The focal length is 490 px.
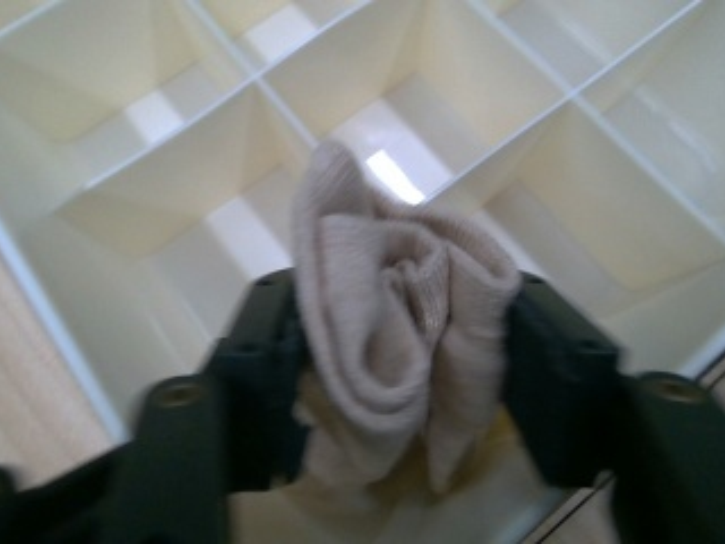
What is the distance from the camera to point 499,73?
15.2 cm

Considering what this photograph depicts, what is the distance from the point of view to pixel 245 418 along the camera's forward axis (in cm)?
7.1

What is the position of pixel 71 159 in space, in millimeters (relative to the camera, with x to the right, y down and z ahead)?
(-108, -42, 180)

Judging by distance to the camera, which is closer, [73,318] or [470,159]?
[73,318]

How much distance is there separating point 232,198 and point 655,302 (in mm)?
140

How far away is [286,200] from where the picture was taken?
0.175 meters

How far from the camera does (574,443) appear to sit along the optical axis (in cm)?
7.1

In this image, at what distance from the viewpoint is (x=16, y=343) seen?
0.534 feet

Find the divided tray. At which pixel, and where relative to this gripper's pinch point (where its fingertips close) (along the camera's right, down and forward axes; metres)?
(75, 282), offset (-0.072, -0.004, -0.002)

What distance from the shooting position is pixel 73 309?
99mm

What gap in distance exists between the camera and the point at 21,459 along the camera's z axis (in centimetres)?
15.3

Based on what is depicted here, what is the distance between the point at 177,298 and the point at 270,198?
4.7 centimetres

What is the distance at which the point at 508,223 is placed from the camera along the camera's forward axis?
0.173 m

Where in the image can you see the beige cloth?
(399, 307)

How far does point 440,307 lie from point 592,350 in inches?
1.13

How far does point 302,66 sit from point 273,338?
0.102 meters

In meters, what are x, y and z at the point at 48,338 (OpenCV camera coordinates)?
(-0.106, 0.023, 0.163)

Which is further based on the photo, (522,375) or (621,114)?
(621,114)

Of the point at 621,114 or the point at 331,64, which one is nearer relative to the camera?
the point at 331,64
